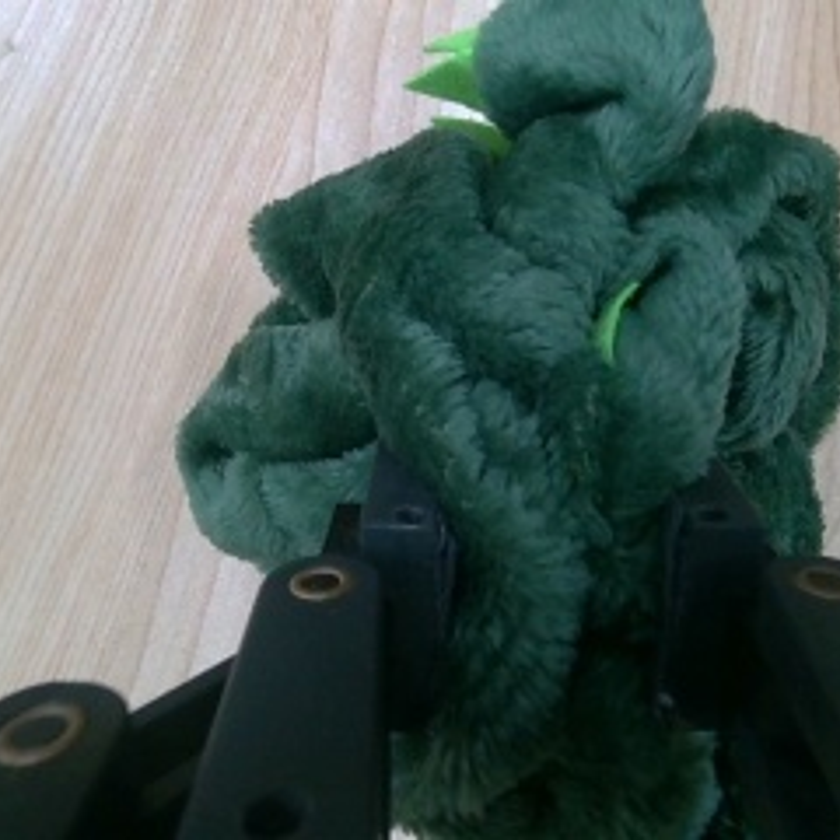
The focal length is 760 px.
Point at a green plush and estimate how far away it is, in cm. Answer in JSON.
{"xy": [558, 313], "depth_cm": 7.5}
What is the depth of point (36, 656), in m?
0.17
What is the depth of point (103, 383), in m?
0.18
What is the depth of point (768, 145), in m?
0.09
